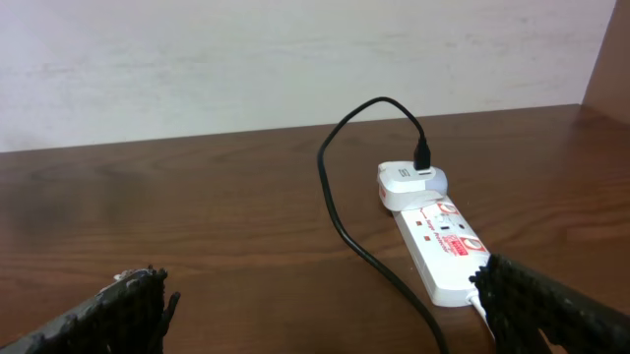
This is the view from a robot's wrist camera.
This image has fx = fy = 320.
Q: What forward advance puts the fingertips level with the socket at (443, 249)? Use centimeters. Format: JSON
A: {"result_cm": 16.1}
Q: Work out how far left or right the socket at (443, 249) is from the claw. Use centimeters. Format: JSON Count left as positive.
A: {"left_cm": -11.6}
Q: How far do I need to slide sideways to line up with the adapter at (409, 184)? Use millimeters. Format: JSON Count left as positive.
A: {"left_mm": -102}
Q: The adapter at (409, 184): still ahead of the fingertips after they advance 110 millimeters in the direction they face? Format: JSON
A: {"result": true}
